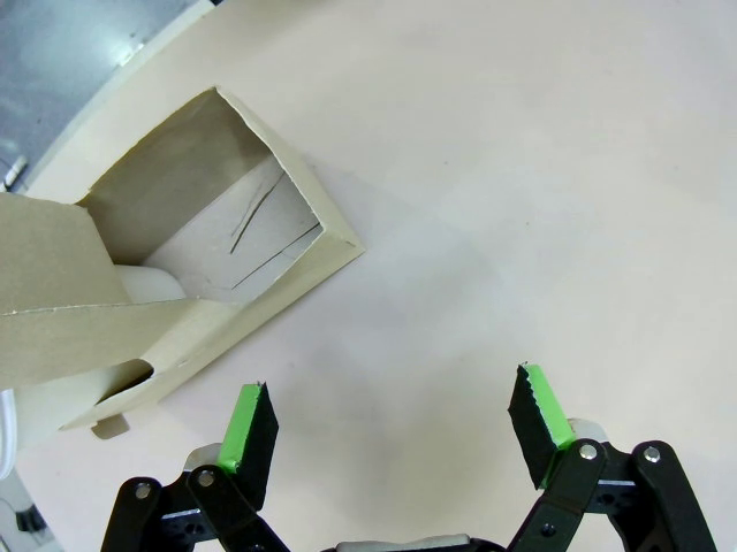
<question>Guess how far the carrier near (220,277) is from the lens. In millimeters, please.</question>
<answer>257mm.</answer>
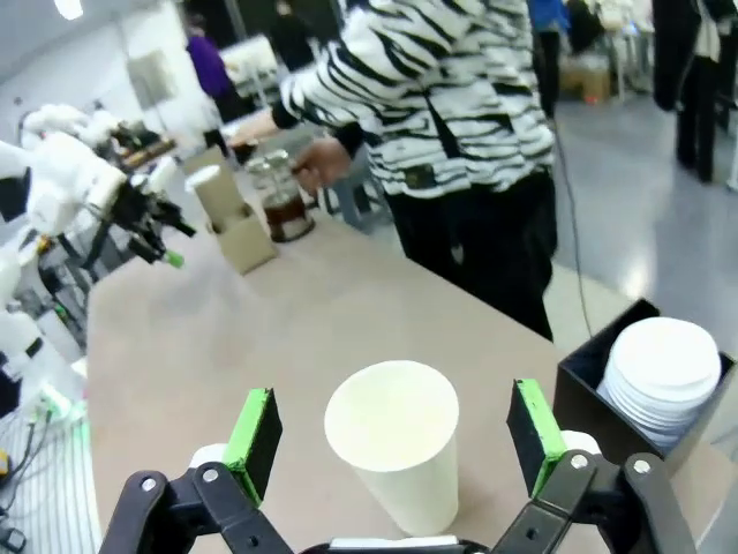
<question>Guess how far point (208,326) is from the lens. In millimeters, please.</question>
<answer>678mm.</answer>
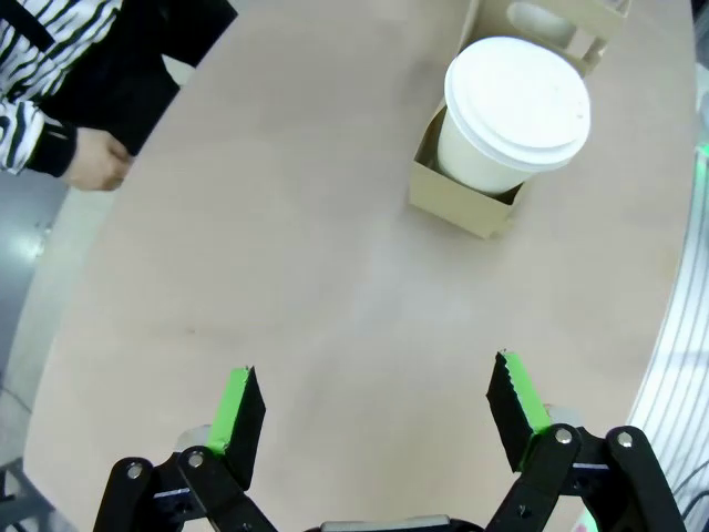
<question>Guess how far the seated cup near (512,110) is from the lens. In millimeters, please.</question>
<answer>210mm.</answer>
